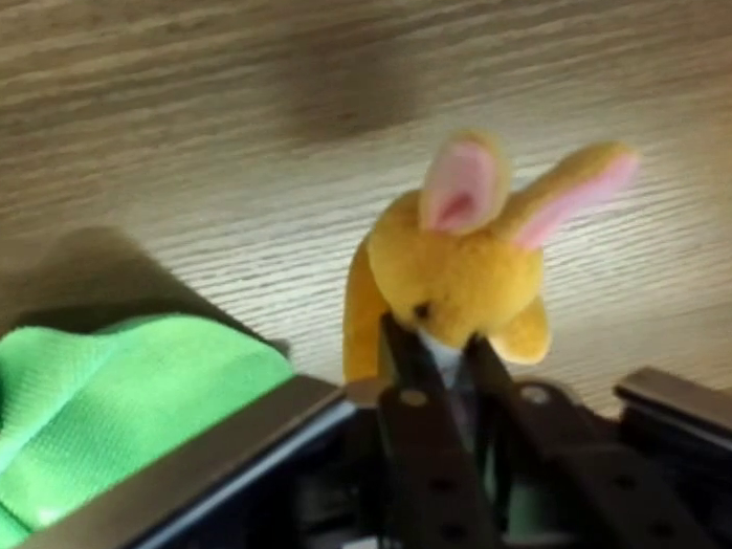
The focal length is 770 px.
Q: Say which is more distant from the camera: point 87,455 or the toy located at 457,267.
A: It would be point 87,455.
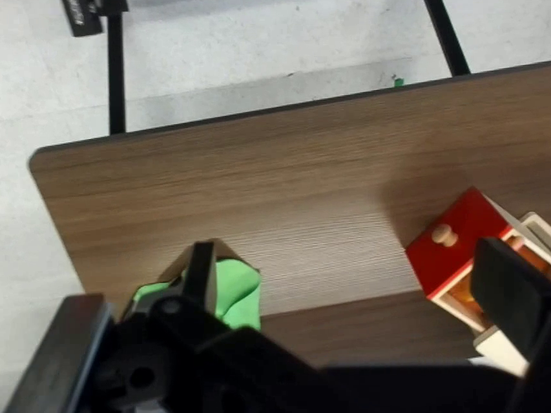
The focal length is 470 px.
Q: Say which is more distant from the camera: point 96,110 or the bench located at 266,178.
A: It would be point 96,110.
